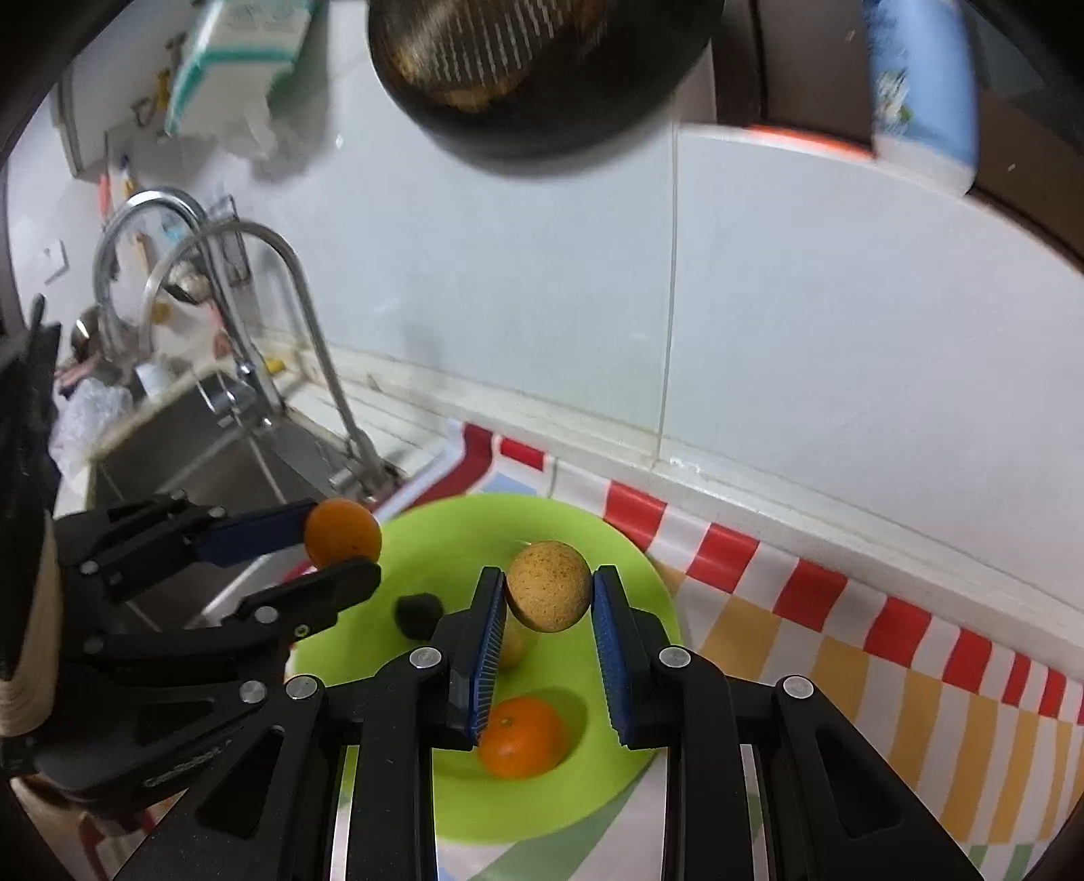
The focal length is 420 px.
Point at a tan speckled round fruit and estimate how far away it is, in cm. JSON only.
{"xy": [547, 584], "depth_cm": 10.9}
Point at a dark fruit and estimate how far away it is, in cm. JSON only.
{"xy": [419, 613], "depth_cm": 20.9}
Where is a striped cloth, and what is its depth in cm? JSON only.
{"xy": [846, 650], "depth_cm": 18.7}
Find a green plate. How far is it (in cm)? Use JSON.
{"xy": [610, 779], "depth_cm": 14.5}
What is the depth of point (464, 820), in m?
0.133
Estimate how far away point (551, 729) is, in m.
0.153
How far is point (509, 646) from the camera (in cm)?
20.2
